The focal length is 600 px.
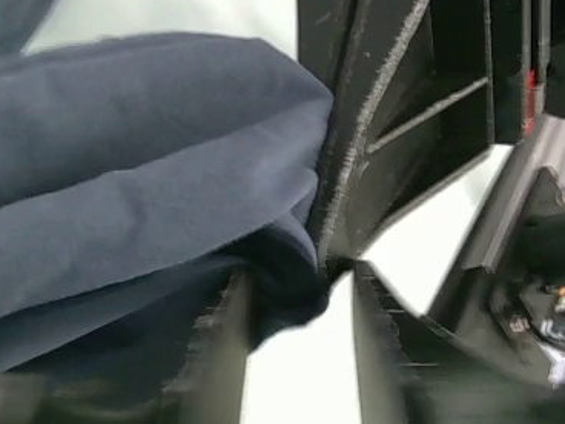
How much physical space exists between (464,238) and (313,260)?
364 mm

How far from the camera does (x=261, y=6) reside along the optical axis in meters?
0.373

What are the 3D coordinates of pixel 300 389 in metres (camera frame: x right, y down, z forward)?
(0.010, 0.095, 0.321)

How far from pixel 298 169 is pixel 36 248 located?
0.055 metres

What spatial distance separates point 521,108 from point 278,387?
0.656ft

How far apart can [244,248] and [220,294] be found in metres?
0.014

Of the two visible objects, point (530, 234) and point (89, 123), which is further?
point (530, 234)

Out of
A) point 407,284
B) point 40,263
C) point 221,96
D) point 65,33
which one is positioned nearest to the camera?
point 40,263

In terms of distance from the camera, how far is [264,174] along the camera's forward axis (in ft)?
0.392

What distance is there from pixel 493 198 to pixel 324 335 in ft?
0.804

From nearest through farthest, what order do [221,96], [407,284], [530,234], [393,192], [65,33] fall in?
[221,96] → [393,192] → [65,33] → [407,284] → [530,234]

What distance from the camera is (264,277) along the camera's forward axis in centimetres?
13.3

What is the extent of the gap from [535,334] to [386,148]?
0.386 meters

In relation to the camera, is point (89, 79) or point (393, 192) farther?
point (393, 192)

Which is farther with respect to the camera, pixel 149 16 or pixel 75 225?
pixel 149 16

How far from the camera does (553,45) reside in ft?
0.771

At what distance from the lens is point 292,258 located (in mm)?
129

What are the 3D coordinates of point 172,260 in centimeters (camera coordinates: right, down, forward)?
(-2.0, 0.9, 11.0)

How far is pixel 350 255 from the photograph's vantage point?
145 millimetres

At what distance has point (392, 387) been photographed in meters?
0.073

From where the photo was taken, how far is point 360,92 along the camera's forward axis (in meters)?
0.137

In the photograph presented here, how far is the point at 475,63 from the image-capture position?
164 millimetres

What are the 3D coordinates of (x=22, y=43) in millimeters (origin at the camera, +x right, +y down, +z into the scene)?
(-115, -74, 263)
